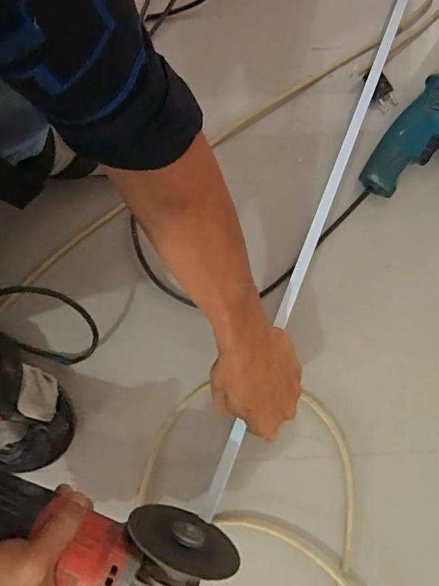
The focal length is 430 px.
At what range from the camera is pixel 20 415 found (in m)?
0.504

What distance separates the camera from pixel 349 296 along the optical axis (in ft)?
1.729

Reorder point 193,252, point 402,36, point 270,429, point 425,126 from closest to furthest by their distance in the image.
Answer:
point 193,252 → point 270,429 → point 425,126 → point 402,36

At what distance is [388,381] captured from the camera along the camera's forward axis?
0.513 metres

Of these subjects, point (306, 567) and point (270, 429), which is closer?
point (270, 429)

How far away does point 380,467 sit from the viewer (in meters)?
0.509

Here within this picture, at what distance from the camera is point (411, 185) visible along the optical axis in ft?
1.714

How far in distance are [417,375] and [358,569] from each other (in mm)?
215

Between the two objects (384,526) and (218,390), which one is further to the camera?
(384,526)

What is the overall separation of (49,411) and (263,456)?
0.242 m

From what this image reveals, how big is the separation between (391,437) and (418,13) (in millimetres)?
576

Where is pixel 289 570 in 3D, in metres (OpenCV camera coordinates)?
(0.076, 0.290, 0.504)

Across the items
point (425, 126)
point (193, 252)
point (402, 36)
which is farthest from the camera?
point (402, 36)

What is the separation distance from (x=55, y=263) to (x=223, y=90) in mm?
317

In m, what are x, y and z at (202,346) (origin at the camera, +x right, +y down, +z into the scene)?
(-0.019, 0.059, 0.531)

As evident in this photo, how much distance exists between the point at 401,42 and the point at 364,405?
1.647 ft

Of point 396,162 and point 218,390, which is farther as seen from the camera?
point 396,162

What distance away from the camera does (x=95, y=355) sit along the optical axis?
536mm

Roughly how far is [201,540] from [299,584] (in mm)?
171

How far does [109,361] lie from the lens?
0.536 m

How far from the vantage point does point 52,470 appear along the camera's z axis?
525mm

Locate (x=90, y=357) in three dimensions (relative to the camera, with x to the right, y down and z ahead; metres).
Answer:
(-0.151, 0.072, 0.536)

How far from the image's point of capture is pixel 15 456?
20.60 inches
